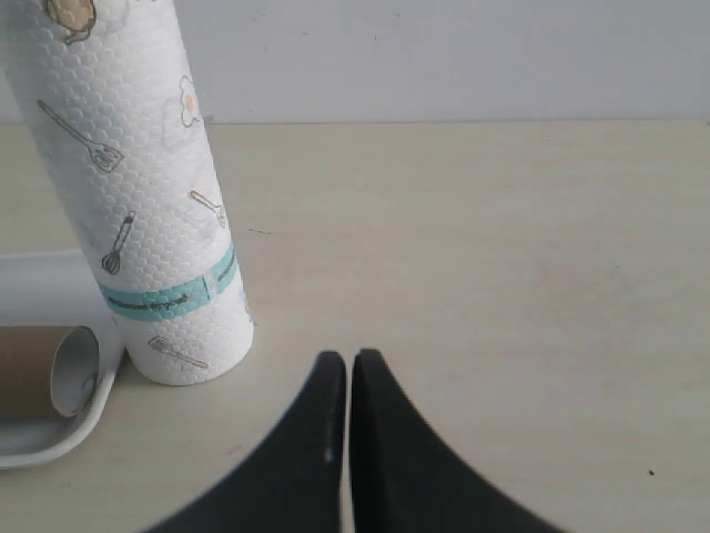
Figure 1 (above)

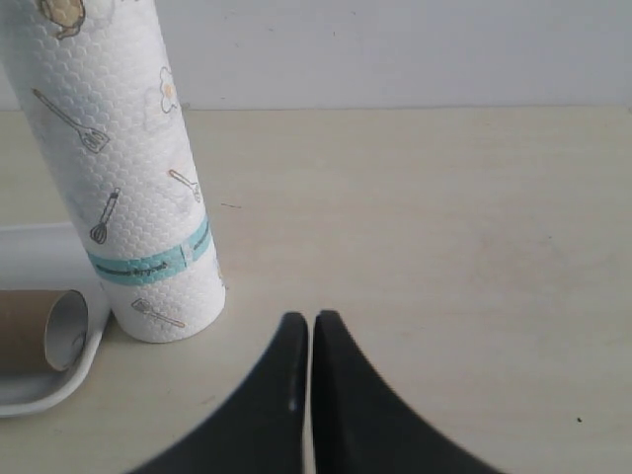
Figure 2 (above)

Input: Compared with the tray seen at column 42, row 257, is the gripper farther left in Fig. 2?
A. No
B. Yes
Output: A.
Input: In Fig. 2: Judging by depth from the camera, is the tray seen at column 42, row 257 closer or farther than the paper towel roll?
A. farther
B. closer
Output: A.
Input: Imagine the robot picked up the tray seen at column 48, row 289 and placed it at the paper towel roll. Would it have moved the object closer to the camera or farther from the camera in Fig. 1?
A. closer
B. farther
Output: A.
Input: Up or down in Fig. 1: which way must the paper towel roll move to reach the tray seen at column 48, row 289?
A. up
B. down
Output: B.
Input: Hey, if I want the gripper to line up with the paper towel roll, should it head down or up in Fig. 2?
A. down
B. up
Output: B.
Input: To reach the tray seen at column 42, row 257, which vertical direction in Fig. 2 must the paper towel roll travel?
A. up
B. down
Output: B.
